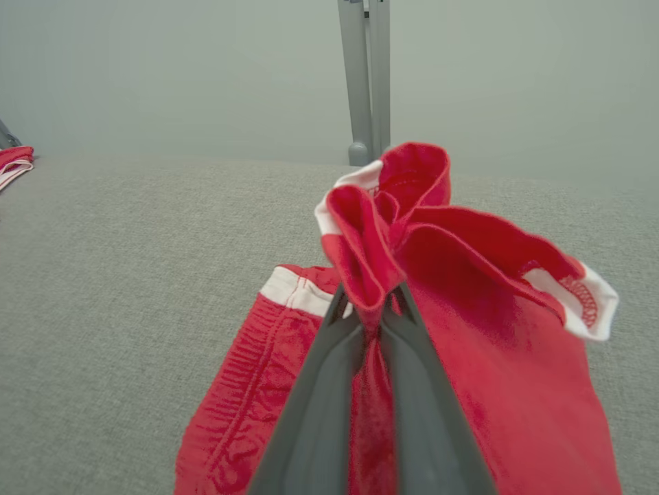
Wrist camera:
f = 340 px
In this picture, how far from the camera is the point at x=56, y=342?
[A] 0.24 m
[B] 0.51 m
[A]
Give the depth of the point at x=213, y=108 relative to the camera.
[A] 0.70 m
[B] 0.50 m
[C] 0.35 m
[D] 0.25 m
[A]
0.4 m — is the point at x=110, y=315 closer than that to the camera?
[A] Yes
[B] No
[A]
How far back from the lens is the point at x=215, y=40?
[A] 0.19 m
[B] 0.60 m
[C] 0.11 m
[D] 0.34 m
[B]
What's the extra depth of the point at x=613, y=78 beyond the point at x=287, y=327?
[A] 0.04 m
[B] 0.08 m
[C] 0.15 m
[D] 0.28 m
[D]
How far apart, point to point, are the point at x=213, y=108 and the point at x=56, y=342?
[A] 1.24 m
[B] 0.85 m
[C] 0.58 m
[C]
Now find how far the point at x=215, y=40 is from the point at x=627, y=461.
[A] 0.38 m
[B] 0.73 m
[B]
